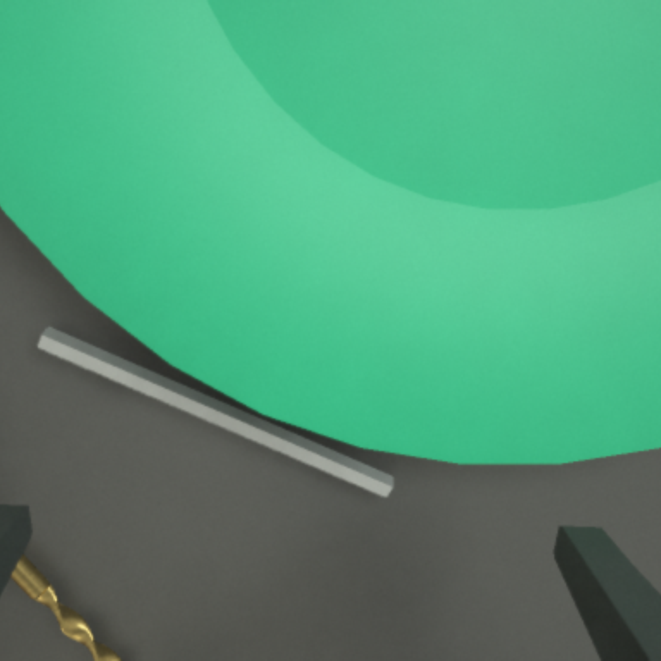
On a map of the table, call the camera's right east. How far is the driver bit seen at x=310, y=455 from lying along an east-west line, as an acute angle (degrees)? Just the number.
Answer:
27
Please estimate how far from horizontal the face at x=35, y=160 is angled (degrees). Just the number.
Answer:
8
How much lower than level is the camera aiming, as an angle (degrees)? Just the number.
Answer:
74
